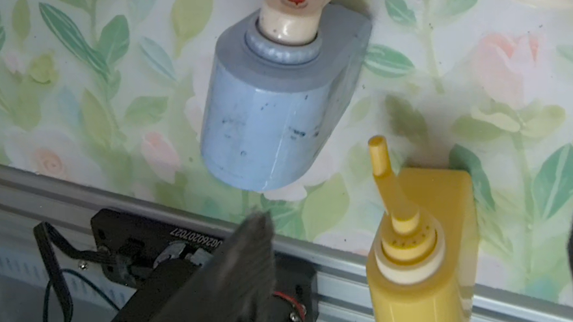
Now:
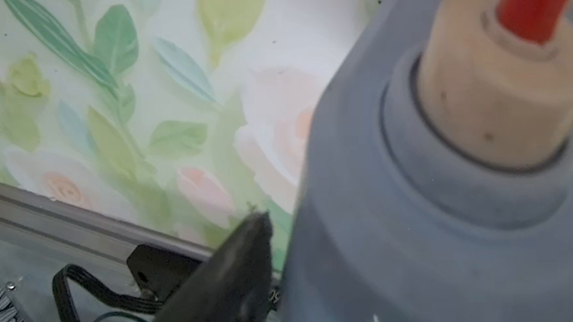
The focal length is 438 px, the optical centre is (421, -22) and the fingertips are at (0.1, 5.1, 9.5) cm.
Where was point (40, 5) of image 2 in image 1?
[66, 15]
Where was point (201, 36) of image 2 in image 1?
[171, 34]
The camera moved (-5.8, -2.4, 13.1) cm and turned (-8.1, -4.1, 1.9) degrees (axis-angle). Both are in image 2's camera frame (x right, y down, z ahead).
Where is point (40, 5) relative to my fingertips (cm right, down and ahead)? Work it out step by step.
In image 1: (66, 15)
Lens distortion: small
Without the rotation = (66, 15) rotated by (8.1, 4.1, -1.9) degrees = (117, -37)
Shift in x = 117 - 40 = 77 px
Pixels from centre = 117 - 421 = -304 px
Depth = (focal length * move right - pixels from centre * move ahead) / shift = (438 * (-5.8) - (-304) * 13.1) / 77 = (-2540.4 - (-3982.4)) / 77 = 1442 / 77 = 18.7 cm
Right of the camera: about -16.3 cm
Down from the camera: about 1.0 cm
Offset = (right, down, depth) - fingertips = (-16.3, 1.0, 18.7) - (0.1, 5.1, 9.5) = (-16.4, -4.1, 9.2) cm
Is that point where the fingertips would close? no
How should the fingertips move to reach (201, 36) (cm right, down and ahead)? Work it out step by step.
In image 1: (171, 34)
Lens distortion: small
Without the rotation = (171, 34) rotated by (8.1, 4.1, -1.9) degrees = (214, -22)
Shift in y = -22 - 36 = -58 px
Pixels from centre = -22 - (-22) = 0 px
Depth = (focal length * move down - pixels from centre * move ahead) / shift = (438 * (-2.4) - 0 * 13.1) / (-58) = (-1051.2 - 0) / (-58) = -1051.2 / (-58) = 18.1 cm
Right of the camera: about -9.1 cm
Down from the camera: about 2.2 cm
Offset = (right, down, depth) - fingertips = (-9.1, 2.2, 18.1) - (0.1, 5.1, 9.5) = (-9.2, -2.9, 8.6) cm
Is that point where the fingertips would close? no
